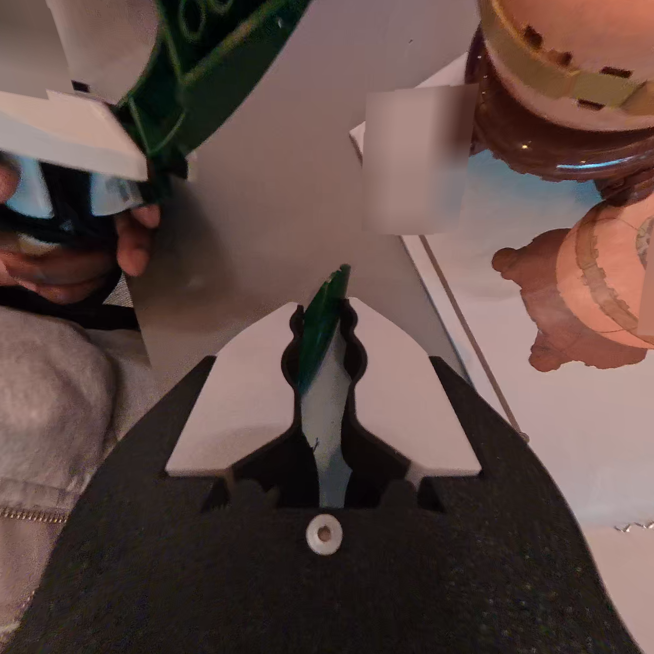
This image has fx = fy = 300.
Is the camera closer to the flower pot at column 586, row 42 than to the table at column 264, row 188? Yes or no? Yes
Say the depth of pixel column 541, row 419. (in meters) 0.117 m
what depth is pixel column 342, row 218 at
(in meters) 0.146 m
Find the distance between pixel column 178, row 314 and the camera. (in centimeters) 18.0 cm
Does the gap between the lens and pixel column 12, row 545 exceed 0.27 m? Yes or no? No
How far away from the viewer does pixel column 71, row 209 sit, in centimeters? 12.7 cm
